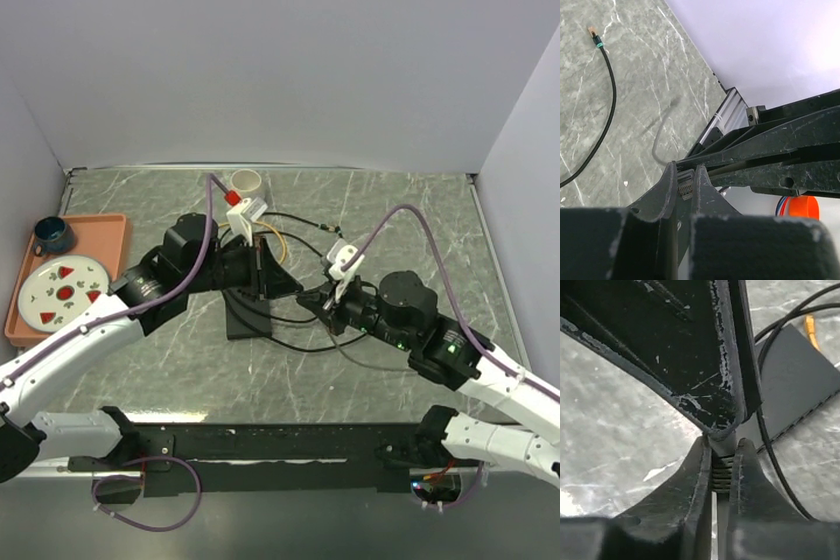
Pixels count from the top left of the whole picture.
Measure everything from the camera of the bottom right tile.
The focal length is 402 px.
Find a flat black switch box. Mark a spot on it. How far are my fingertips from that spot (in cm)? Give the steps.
Where the fingertips would meet: pixel (725, 447), depth: about 14.9 cm
Flat black switch box: pixel (797, 372), depth: about 45.5 cm
Forward = object depth - fingertip depth = 45.5 - 14.9 = 30.6 cm
Right of the fingertips: about 7.1 cm
Down from the fingertips: about -4.8 cm
Total distance = sqrt(forward^2 + right^2 + down^2) = sqrt(30.6^2 + 7.1^2 + (-4.8)^2) = 31.8 cm
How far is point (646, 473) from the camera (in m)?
0.42
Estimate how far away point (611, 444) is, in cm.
43.4
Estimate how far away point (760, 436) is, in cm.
41.9
